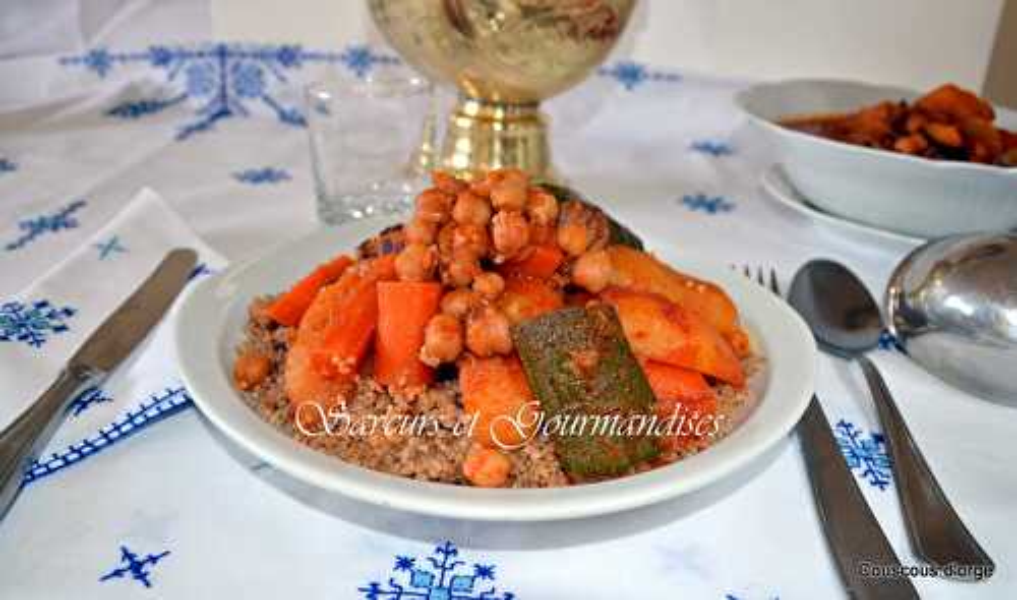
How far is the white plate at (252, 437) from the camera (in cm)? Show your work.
Edge pixels: (174, 344), (810, 401)
Actual size parallel to the image plane ≈ 19.4 cm
Apparent size = sqrt((810 - 174)^2 + (401 - 344)^2) = 639 px
Focal length ≈ 1350 px
Depth = focal length * actual size / apparent size = 1350 * 19.4 / 639 = 41.0 cm
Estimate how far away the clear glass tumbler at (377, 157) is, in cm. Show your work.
Edge pixels: (371, 73), (371, 216)
Actual size parallel to the image plane ≈ 6.7 cm
Apparent size = 216 - 73 = 143 px
Depth = focal length * actual size / apparent size = 1350 * 6.7 / 143 = 63.3 cm
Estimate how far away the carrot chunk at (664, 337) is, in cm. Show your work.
Edge pixels: (602, 294), (743, 381)
Actual size parallel to the image plane ≈ 5.5 cm
Apparent size = sqrt((743 - 602)^2 + (381 - 294)^2) = 166 px
Depth = focal length * actual size / apparent size = 1350 * 5.5 / 166 = 44.7 cm
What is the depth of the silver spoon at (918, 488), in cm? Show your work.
Edge pixels: (815, 258), (976, 581)
Actual size parallel to the image plane ≈ 12.4 cm
Apparent size = sqrt((976 - 815)^2 + (581 - 258)^2) = 361 px
Depth = focal length * actual size / apparent size = 1350 * 12.4 / 361 = 46.4 cm
